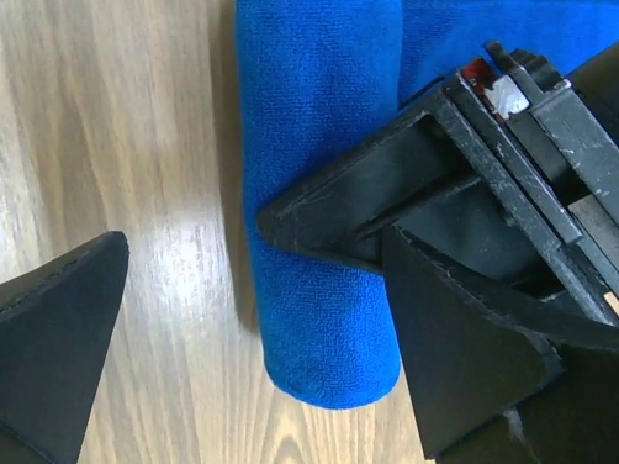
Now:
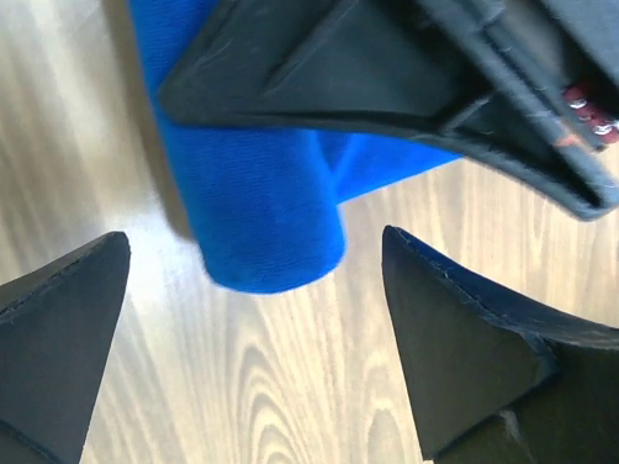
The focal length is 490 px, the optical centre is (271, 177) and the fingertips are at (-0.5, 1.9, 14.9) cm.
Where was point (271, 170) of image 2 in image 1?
[348, 302]
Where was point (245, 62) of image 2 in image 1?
[342, 212]
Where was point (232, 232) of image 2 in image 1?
[303, 348]
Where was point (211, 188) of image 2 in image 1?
[290, 306]
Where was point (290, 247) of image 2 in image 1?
[354, 371]
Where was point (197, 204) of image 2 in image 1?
[274, 316]
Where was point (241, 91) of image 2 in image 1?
[333, 234]
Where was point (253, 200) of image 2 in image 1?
[327, 325]
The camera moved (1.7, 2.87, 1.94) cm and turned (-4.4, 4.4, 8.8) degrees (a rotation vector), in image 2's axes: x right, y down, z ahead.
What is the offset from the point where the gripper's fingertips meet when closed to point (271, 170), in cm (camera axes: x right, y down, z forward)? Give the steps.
In image 1: (348, 302)
Lens distortion: small
With the camera's turn undone = (348, 302) rotated by (4.4, -4.4, -8.8) degrees = (324, 252)
Shift in y = 252 - 170 = 82 px
Pixels from centre = 252 - 177 = 75 px
Depth = (focal length * move down - pixels from centre * move ahead) / shift = (490 * 2.87 - 75 * 1.94) / 82 = (1406.3 - 145.5) / 82 = 1260.8 / 82 = 15.4 cm
Right of the camera = (x - centre x) * depth / focal length = (271 - 271) * 15.4 / 490 = 0.0 cm
Down from the camera = (y - centre y) * depth / focal length = (170 - 177) * 15.4 / 490 = -0.2 cm
Offset = (right, down, depth) - fingertips = (0.0, -0.2, 15.4) - (-0.5, 1.9, 14.9) = (0.5, -2.1, 0.5) cm
Between the fingers? no
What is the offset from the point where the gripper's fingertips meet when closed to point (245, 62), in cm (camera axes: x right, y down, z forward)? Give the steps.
In image 1: (342, 212)
Lens distortion: small
With the camera's turn undone = (342, 212) rotated by (4.4, -4.4, -8.8) degrees = (306, 166)
Shift in y = 166 - 62 = 104 px
Pixels from centre = 166 - 177 = -11 px
Depth = (focal length * move down - pixels from centre * move ahead) / shift = (490 * 2.87 - (-11) * 1.94) / 104 = (1406.3 - (-21.34)) / 104 = 1427.64 / 104 = 13.7 cm
Right of the camera = (x - centre x) * depth / focal length = (245 - 271) * 13.7 / 490 = -0.7 cm
Down from the camera = (y - centre y) * depth / focal length = (62 - 177) * 13.7 / 490 = -3.2 cm
Offset = (right, down, depth) - fingertips = (-0.7, -3.2, 13.7) - (-0.5, 1.9, 14.9) = (-0.2, -5.1, -1.2) cm
Between the fingers? no
